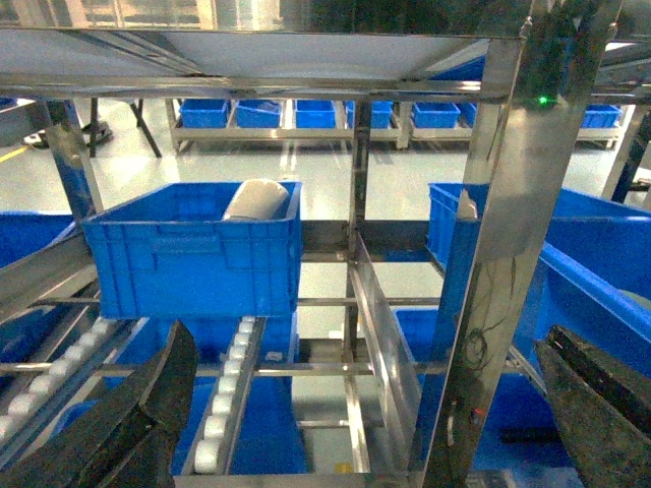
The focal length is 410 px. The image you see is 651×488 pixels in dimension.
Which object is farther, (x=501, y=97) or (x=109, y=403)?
(x=501, y=97)

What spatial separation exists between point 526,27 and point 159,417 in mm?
194

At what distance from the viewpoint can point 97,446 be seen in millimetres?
63

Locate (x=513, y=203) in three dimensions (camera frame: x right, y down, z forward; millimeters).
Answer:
(91, -25, 210)

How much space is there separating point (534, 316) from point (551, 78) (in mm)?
411

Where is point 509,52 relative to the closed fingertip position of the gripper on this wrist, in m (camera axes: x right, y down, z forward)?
(0.070, -0.114, 0.084)

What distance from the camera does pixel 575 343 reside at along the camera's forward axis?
9.0cm

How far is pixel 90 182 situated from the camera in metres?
0.937

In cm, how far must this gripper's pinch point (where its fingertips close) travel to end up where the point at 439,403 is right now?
21.8

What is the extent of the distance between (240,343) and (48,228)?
83.0 centimetres

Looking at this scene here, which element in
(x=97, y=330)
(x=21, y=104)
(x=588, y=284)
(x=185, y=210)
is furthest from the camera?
(x=185, y=210)

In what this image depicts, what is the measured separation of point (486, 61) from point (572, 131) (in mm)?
54

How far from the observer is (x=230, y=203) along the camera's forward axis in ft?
3.291

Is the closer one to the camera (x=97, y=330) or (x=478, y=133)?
(x=478, y=133)

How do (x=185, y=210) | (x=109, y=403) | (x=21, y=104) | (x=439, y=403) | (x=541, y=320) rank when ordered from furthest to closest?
1. (x=185, y=210)
2. (x=21, y=104)
3. (x=541, y=320)
4. (x=439, y=403)
5. (x=109, y=403)

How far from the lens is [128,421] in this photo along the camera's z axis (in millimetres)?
70

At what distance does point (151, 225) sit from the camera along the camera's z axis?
597 mm

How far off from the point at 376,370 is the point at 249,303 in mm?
226

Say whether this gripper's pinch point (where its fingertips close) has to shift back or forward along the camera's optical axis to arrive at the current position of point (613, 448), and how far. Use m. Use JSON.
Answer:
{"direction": "back", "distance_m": 0.022}

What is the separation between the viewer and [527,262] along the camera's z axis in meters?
0.229

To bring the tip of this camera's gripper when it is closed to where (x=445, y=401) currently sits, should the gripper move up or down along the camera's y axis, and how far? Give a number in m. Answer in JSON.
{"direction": "down", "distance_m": 0.082}

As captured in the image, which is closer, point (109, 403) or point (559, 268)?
point (109, 403)

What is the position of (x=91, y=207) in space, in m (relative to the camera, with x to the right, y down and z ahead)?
(-0.586, -0.108, 0.973)

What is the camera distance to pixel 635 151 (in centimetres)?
97.3

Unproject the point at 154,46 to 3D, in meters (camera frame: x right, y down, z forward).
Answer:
(-0.107, -0.122, 0.240)

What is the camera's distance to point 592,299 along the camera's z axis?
1.352ft

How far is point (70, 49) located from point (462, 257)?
273 millimetres
